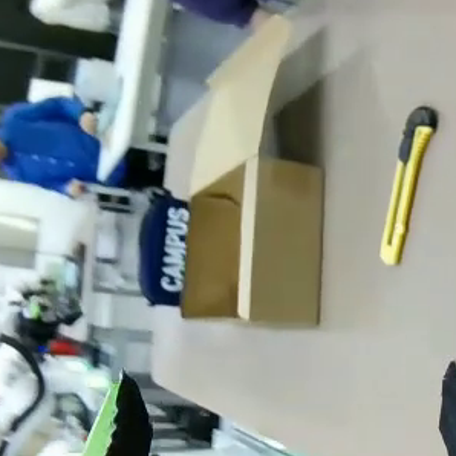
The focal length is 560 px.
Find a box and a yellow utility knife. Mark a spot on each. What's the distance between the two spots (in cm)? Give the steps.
Box: pixel (254, 201), depth ~ 59.8 cm
Yellow utility knife: pixel (421, 124), depth ~ 48.4 cm
Difference in the image plane ~ 16.7 cm
Depth difference = 59.8 - 48.4 = 11.4 cm
Straight-line distance = sqrt(difference in the image plane**2 + depth difference**2) = sqrt(16.7**2 + 11.4**2) = 20.2 cm
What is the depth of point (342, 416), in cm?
54.8
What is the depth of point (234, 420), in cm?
78.5
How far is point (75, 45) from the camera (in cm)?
635.2
